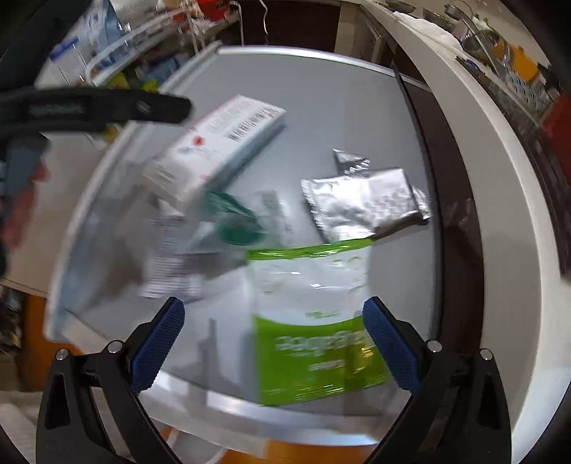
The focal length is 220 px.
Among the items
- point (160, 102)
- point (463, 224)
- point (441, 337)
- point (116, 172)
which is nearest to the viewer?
point (160, 102)

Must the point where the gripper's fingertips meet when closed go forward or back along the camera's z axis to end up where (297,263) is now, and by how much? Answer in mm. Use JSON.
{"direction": "forward", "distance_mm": 33}

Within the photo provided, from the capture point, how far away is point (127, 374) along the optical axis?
2.03 inches

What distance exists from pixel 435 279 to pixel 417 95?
325mm

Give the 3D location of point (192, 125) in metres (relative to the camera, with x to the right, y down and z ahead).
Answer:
(-0.105, -0.146, 0.237)

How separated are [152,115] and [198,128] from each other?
0.435 feet

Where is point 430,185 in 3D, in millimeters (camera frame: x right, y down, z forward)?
(178, -63, 199)

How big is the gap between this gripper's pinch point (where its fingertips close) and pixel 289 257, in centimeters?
4.3

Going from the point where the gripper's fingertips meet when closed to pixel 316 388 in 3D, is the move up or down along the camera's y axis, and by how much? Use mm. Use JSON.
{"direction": "down", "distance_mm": 70}

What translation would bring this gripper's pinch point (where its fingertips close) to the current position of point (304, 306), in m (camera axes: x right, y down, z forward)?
(0.020, 0.010, 0.022)

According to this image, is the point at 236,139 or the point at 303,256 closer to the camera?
the point at 303,256

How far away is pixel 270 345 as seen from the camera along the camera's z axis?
0.14m

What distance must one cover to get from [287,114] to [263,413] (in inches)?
12.09

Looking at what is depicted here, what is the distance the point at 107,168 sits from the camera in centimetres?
19.6

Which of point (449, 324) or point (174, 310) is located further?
point (449, 324)

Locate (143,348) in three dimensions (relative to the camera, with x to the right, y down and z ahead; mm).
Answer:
(-49, 41, 64)

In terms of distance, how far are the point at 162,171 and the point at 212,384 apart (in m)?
0.19

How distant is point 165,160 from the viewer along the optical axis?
0.611 feet

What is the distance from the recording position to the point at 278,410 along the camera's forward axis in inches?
5.13

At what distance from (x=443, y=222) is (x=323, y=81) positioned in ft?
0.87

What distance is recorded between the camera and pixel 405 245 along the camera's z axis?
177 millimetres

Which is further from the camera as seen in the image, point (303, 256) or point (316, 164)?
point (316, 164)

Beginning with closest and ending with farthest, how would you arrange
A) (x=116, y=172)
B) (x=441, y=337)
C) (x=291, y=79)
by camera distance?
(x=441, y=337)
(x=116, y=172)
(x=291, y=79)

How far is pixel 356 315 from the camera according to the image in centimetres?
14.4

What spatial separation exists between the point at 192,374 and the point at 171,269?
3.63 inches

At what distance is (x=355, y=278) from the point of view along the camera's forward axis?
154mm

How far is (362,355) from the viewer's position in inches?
5.31
